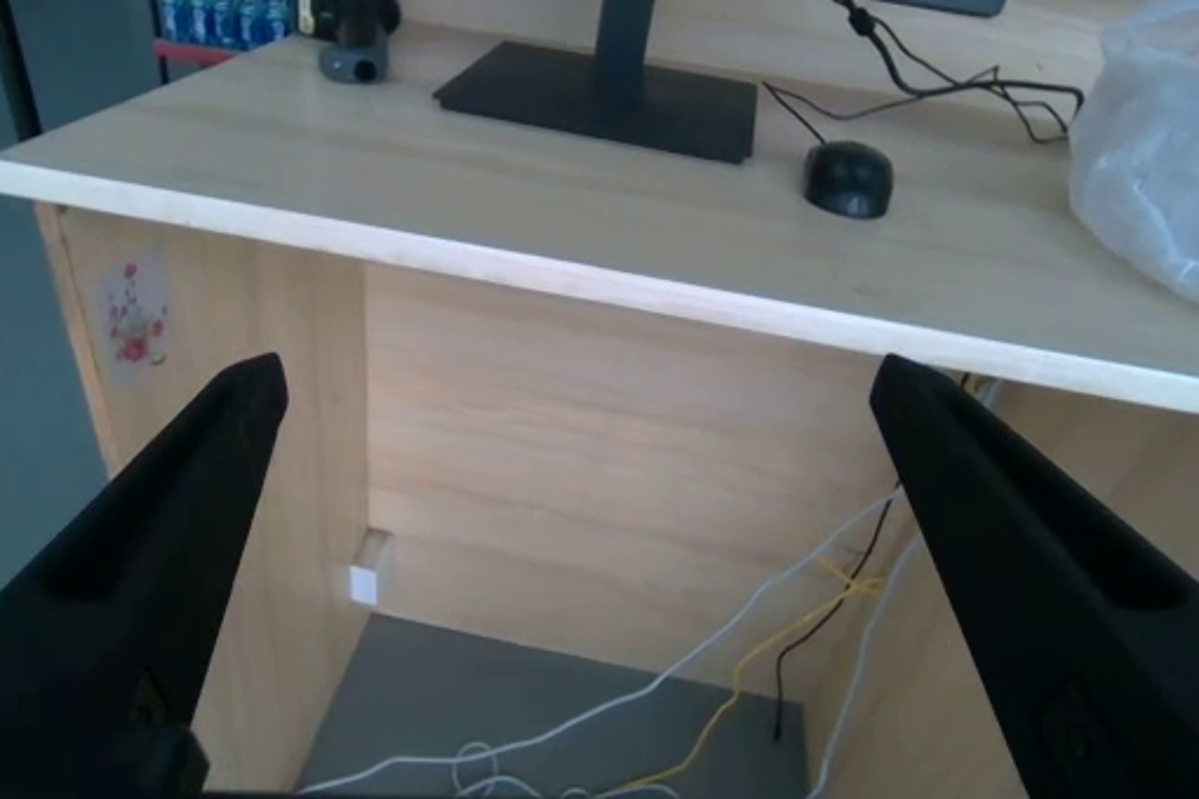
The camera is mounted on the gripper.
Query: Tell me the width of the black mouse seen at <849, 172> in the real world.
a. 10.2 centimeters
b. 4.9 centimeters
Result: b
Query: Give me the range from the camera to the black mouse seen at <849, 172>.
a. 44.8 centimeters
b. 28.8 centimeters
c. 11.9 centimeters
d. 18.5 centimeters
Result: a
